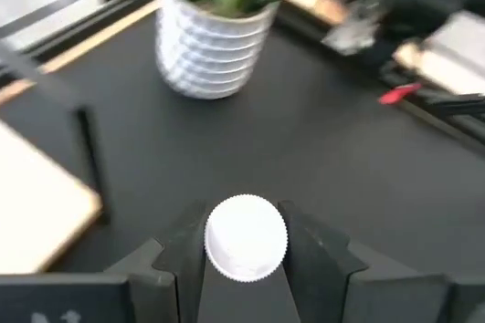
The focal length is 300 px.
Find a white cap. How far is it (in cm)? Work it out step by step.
Pixel: (246, 233)
Opposite edges: (246, 194), (246, 281)
Span in pixels = 281 - 194 = 87 px
Real span ~ 2.6 cm
Depth = focal length * real span / span in pixels = 300 * 2.6 / 87 = 9.0 cm
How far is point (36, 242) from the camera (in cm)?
23.7
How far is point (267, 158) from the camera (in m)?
0.380
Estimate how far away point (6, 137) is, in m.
0.275
